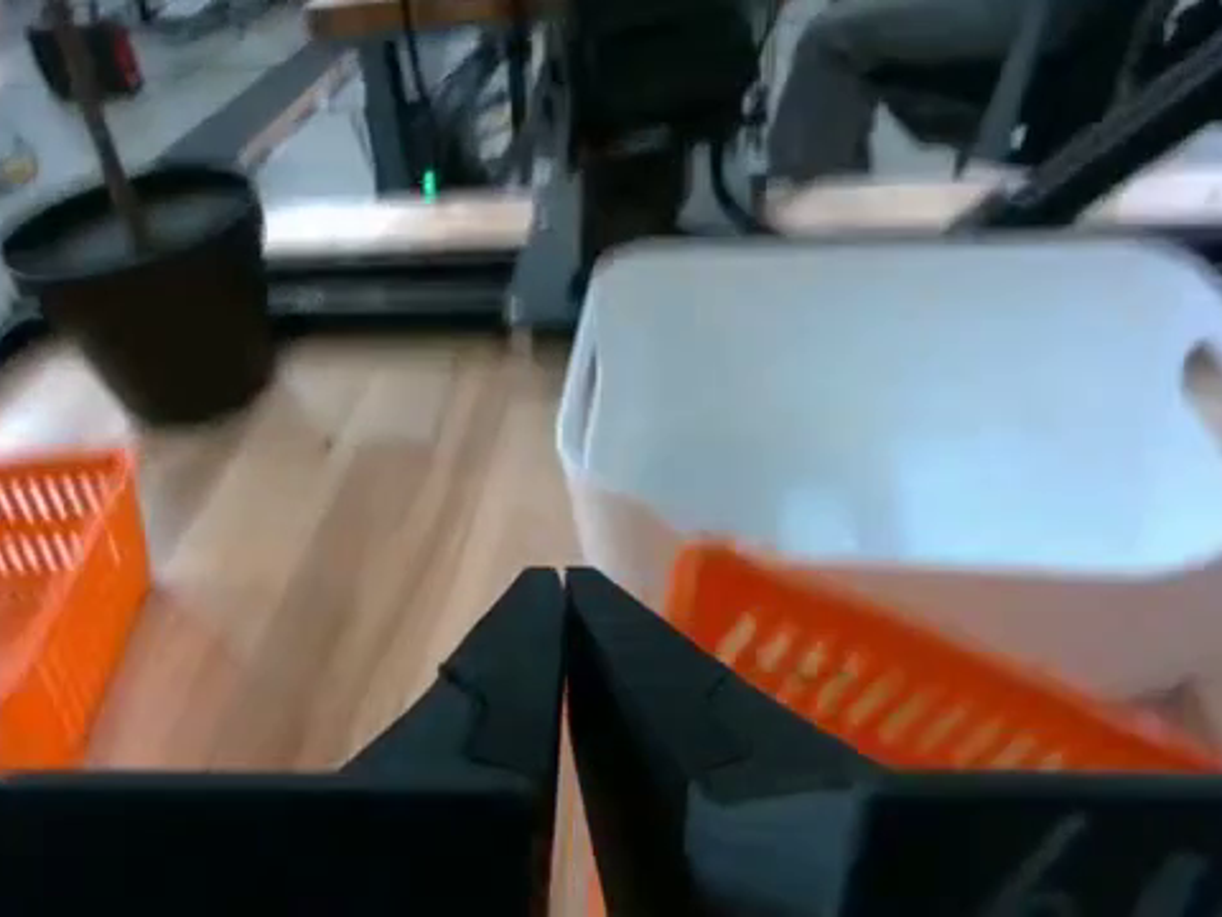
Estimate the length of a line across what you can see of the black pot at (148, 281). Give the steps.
Physical size ≈ 9.6 cm
Edge pixels: (62, 333), (265, 265)
Size in pixels = √((265 − 62)² + (333 − 265)²) = 214 px
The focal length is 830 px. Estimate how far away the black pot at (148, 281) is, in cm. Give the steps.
Depth = focal length × physical size ÷ size in pixels = 830 × 9.6 ÷ 214 = 37.2 cm
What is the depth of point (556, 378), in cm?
40.0
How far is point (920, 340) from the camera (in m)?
0.291
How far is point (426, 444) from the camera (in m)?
0.376
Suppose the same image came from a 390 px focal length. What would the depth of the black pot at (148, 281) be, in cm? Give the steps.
Depth = focal length × physical size ÷ size in pixels = 390 × 9.6 ÷ 214 = 17.5 cm
